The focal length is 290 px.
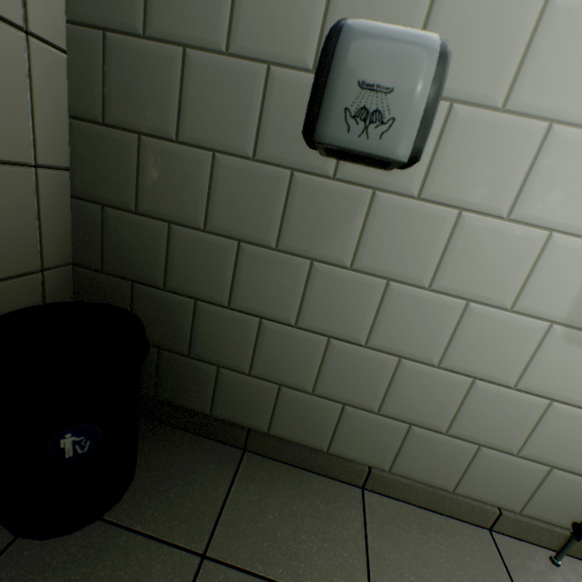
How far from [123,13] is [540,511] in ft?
7.07

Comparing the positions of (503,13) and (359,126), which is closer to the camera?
(359,126)

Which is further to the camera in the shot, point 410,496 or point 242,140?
point 410,496

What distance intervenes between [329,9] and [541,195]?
0.74 m

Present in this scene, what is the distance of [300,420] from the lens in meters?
1.15

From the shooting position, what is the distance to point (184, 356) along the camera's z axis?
1.15 m

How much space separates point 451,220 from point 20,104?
125 cm

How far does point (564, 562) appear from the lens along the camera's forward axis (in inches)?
42.4

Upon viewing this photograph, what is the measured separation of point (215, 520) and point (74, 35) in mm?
1559

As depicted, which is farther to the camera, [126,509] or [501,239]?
[126,509]

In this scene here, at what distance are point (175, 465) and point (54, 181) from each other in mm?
1074

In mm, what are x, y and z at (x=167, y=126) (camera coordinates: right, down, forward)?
(-380, -506, 896)

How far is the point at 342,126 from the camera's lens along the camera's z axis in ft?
2.02

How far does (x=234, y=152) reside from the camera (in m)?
0.89

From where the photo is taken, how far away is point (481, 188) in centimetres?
81

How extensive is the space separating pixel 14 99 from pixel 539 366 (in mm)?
1719

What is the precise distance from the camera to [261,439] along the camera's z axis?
3.88 feet

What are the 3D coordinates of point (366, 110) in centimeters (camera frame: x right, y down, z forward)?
(16, -37, 60)

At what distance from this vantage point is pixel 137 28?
830 millimetres

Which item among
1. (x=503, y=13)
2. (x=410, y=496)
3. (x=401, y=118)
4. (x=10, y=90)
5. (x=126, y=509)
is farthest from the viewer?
(x=410, y=496)

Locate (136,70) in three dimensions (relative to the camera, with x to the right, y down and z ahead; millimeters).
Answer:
(-457, -654, 863)

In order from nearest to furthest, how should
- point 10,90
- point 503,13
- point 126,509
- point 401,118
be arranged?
point 401,118 < point 503,13 < point 10,90 < point 126,509

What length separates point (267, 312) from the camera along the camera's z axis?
103 cm
